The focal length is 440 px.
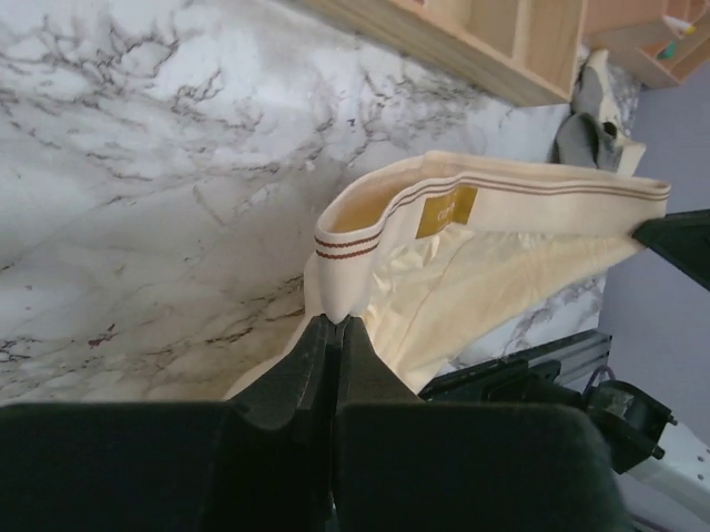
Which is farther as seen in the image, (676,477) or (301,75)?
(676,477)

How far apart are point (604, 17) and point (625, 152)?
182mm

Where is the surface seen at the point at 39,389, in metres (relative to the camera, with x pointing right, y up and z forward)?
(-0.148, -0.055, 0.199)

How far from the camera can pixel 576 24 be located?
39.9 cm

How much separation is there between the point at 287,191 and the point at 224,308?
0.08 meters

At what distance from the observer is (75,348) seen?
20.6 centimetres

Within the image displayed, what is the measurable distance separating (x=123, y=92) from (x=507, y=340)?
45.4 cm

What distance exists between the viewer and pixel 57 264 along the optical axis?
195 millimetres

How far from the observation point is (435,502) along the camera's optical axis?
30mm

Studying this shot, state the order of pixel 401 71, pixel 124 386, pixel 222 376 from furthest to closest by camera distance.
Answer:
1. pixel 401 71
2. pixel 222 376
3. pixel 124 386

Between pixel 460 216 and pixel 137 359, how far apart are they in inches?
7.48

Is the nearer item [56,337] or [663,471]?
[56,337]

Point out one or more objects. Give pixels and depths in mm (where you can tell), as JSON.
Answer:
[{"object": "gold label", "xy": [447, 207], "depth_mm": 227}, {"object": "cream band", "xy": [597, 116]}]

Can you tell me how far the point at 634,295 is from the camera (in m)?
0.72

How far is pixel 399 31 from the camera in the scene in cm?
28.1

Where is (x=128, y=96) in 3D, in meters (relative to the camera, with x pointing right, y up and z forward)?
(-0.109, 0.082, 0.203)

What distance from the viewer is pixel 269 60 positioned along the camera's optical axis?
0.814 ft

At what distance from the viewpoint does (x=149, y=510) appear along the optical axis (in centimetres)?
2.9
